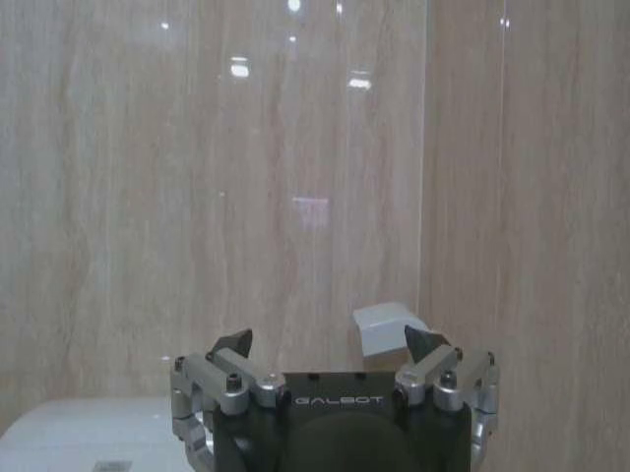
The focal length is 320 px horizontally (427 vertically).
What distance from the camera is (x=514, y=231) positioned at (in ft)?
1.167

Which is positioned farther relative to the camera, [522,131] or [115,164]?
[115,164]

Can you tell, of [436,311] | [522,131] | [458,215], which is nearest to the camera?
[522,131]

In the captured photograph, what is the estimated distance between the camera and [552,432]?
293 millimetres

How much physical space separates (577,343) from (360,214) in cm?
38.3

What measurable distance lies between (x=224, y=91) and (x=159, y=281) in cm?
29.8

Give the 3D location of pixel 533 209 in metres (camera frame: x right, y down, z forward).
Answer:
(0.227, -0.021, 0.328)

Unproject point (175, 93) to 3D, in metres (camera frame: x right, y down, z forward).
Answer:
(-0.272, -0.206, 0.606)

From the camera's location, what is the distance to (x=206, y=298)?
1.942ft

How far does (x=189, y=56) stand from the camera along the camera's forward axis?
60.9 centimetres

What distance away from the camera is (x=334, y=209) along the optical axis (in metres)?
0.610

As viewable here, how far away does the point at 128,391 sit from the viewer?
566mm

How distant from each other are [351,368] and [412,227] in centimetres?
23.1

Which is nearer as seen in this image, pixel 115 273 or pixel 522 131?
pixel 522 131

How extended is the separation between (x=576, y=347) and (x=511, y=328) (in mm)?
86

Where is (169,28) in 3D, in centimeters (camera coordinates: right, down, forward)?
(-28.4, -30.2, 60.7)

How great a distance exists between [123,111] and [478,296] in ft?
2.153

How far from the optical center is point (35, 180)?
0.576 metres

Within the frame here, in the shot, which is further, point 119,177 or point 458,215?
point 119,177

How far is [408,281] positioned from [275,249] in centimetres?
25.7

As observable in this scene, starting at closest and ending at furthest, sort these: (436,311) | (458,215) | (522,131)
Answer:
(522,131) < (458,215) < (436,311)

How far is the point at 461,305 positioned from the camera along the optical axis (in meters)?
0.470

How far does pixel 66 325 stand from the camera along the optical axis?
564mm
